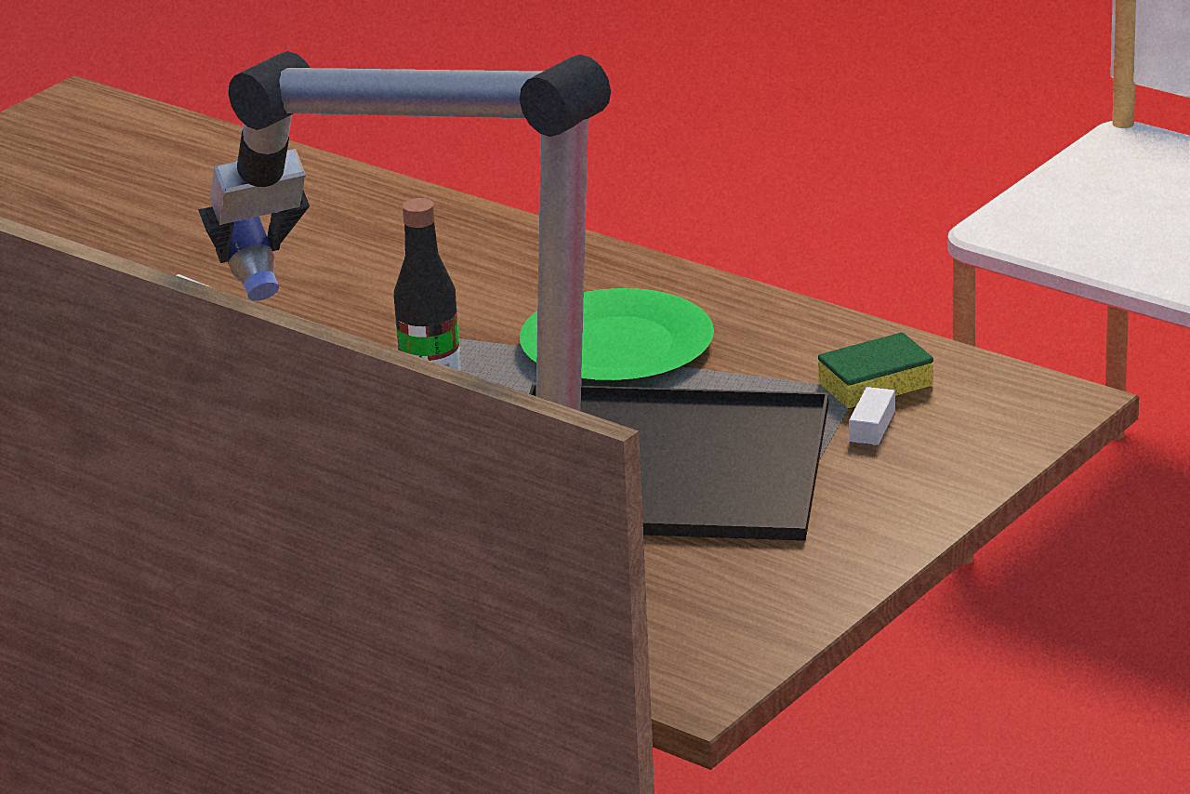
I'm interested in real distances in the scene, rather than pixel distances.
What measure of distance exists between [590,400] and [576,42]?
2609 mm

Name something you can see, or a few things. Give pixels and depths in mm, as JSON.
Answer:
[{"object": "sponge", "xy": [876, 368], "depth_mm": 3603}]

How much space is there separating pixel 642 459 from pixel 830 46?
2.689 meters

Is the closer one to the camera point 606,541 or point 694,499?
point 606,541

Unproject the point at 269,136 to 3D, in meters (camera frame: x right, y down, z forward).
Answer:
(-0.284, -0.228, 3.207)

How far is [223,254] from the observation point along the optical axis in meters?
3.379

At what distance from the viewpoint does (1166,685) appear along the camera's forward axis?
173.72 inches

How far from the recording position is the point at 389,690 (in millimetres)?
3165

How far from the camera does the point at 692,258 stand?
17.902 ft

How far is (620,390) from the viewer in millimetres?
3633

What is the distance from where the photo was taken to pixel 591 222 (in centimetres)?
557.4

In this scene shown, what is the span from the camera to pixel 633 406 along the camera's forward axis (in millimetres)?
3619

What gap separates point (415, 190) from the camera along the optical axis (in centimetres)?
407.8

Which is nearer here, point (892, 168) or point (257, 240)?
point (257, 240)

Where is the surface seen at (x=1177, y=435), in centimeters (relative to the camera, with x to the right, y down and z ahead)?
(78.2, 5.2, 493.5)

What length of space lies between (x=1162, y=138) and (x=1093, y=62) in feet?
4.433

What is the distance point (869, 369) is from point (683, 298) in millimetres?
269

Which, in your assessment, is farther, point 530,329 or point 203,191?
point 203,191
